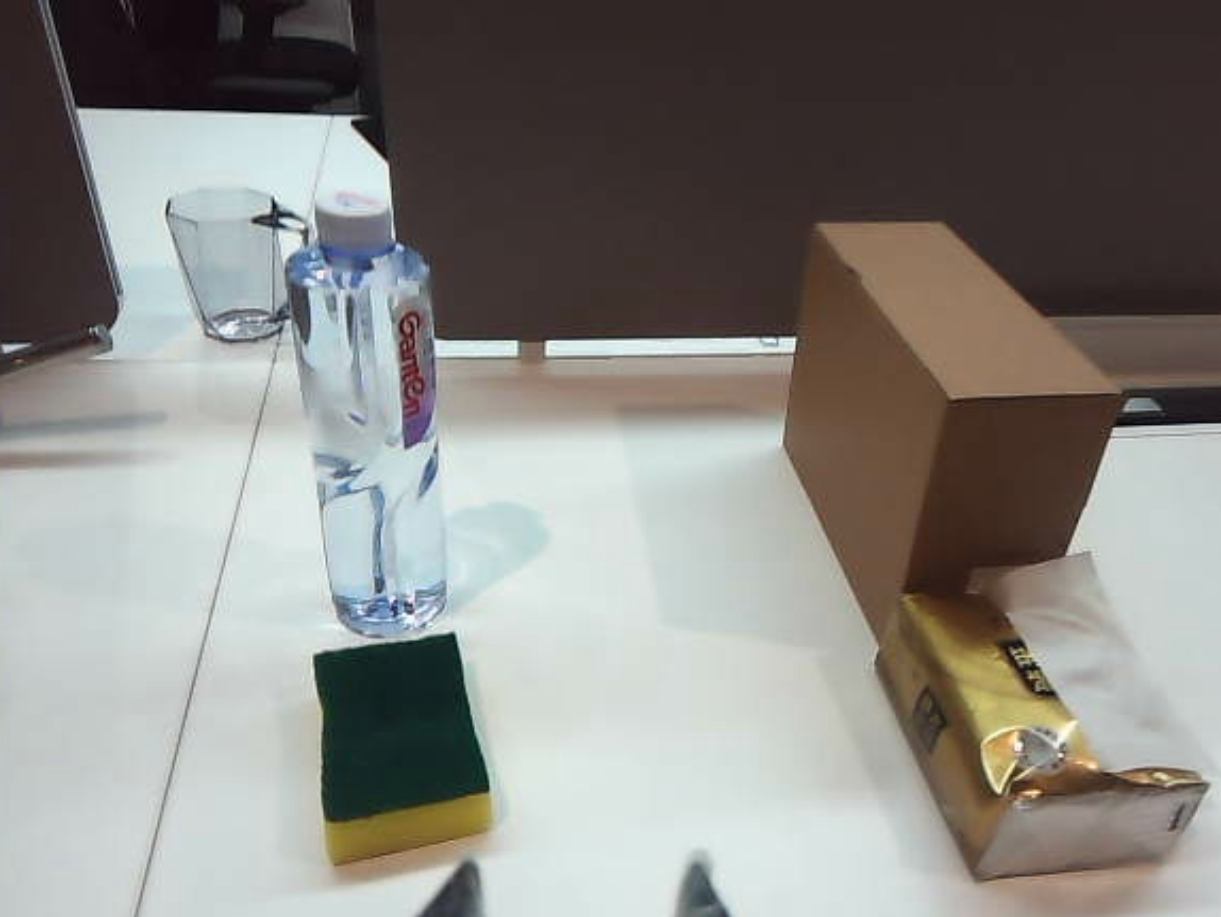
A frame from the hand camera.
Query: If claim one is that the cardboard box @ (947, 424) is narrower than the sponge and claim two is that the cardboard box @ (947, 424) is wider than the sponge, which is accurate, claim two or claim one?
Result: claim two
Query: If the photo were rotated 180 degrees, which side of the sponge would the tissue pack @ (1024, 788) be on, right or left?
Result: left
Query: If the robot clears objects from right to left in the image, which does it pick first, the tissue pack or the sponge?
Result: the tissue pack
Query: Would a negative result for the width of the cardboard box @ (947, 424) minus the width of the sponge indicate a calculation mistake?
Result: yes
